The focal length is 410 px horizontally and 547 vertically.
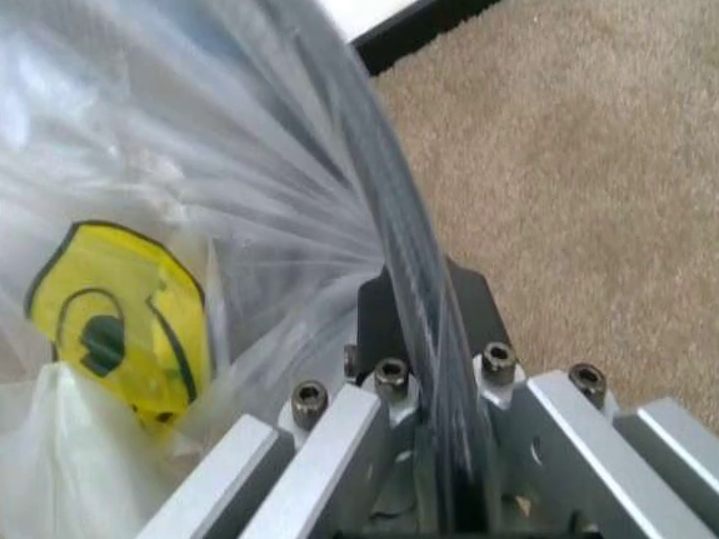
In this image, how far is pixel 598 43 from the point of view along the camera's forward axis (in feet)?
1.456

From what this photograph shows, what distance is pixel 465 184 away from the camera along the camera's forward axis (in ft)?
1.449

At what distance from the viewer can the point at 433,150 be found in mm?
466

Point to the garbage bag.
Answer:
[160, 185]

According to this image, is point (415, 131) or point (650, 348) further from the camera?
point (415, 131)

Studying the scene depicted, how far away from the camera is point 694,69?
400mm

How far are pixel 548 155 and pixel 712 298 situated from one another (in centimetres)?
17.2

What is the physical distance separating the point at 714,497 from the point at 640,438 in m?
0.014

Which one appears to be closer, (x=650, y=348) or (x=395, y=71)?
(x=650, y=348)

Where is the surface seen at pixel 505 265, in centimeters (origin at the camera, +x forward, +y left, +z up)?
(40.1, -14.6, 0.3)

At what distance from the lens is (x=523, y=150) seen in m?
0.432

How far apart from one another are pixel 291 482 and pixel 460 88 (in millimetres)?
475

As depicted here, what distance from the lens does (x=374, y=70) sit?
0.512m

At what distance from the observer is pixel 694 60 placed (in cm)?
40.2

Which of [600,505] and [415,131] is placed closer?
[600,505]

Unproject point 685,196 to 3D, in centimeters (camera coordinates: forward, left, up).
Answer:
(36.4, -30.3, 5.0)

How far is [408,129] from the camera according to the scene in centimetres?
48.3

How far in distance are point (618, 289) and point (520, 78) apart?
212 mm
